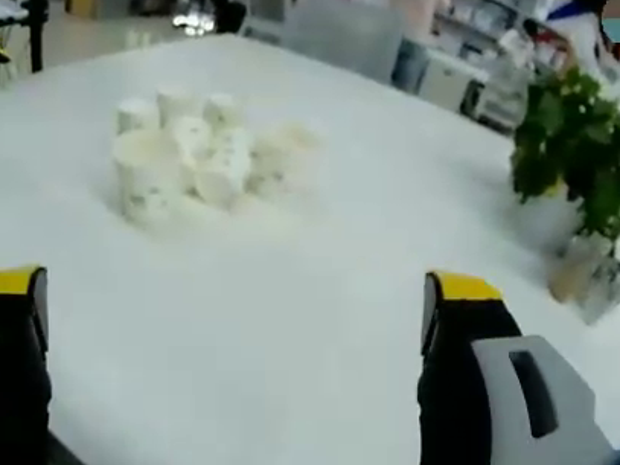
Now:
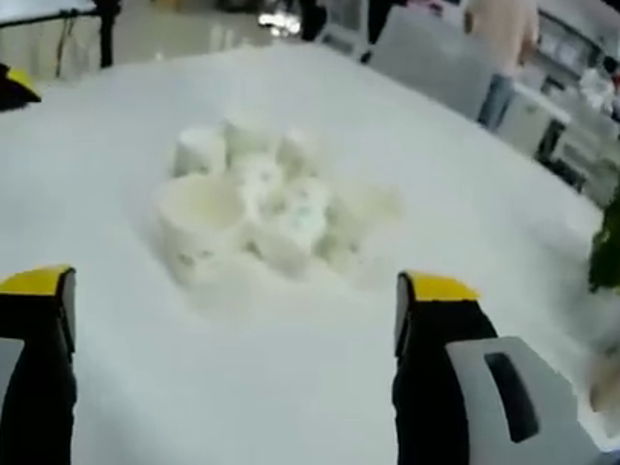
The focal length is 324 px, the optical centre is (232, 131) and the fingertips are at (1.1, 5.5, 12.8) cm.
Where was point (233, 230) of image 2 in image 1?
[175, 171]
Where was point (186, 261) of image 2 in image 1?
[137, 200]
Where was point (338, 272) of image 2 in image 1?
[268, 201]
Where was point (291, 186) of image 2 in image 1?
[219, 135]
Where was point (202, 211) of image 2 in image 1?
[148, 152]
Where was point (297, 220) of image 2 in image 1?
[226, 158]
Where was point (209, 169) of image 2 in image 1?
[147, 126]
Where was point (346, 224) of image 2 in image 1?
[269, 160]
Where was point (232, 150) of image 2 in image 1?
[165, 113]
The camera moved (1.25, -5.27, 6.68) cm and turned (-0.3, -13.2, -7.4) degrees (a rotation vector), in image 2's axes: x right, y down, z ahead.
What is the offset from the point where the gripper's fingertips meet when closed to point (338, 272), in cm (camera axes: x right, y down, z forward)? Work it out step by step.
Match in image 1: (268, 201)
Lens distortion: too large to triangulate
Depth: about 31.7 cm
Right of the camera: about 11.7 cm
Down from the camera: about 15.3 cm
Offset = (right, down, depth) - fingertips = (11.7, 15.3, 31.7) - (1.1, 5.5, 12.8) = (10.6, 9.8, 18.9) cm
Would closing now pinch that exact spot? no
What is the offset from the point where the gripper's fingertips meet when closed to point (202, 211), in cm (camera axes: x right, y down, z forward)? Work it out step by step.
Match in image 1: (148, 152)
Lens distortion: small
Corrected for the turn = (148, 152) rotated by (0.3, 13.2, 7.4) degrees = (222, 144)
Parallax in y = 144 - 211 = -67 px
Pixels from centre = 144 - 131 = 13 px
Depth = (focal length * move down - pixels from centre * move ahead) / parallax = (324 * (-5.27) - 13 * 6.68) / (-67) = (-1707.48 - 86.84) / (-67) = -1794.32 / (-67) = 26.8 cm
Right of the camera: about -2.5 cm
Down from the camera: about 6.8 cm
Offset = (right, down, depth) - fingertips = (-2.5, 6.8, 26.8) - (1.1, 5.5, 12.8) = (-3.6, 1.3, 14.0) cm
Would closing now pinch that exact spot? no
